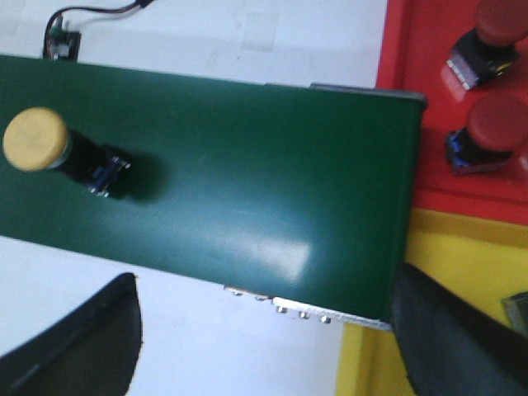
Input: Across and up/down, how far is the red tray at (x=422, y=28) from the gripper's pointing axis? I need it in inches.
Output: Move the gripper 5.4 inches to the right and 3.0 inches up.
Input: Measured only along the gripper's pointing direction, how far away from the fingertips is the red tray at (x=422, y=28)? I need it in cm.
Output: It's 28.9 centimeters.
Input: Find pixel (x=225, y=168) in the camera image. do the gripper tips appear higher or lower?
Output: The gripper tips are lower in the camera image.
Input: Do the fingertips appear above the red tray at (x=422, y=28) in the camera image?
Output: No.
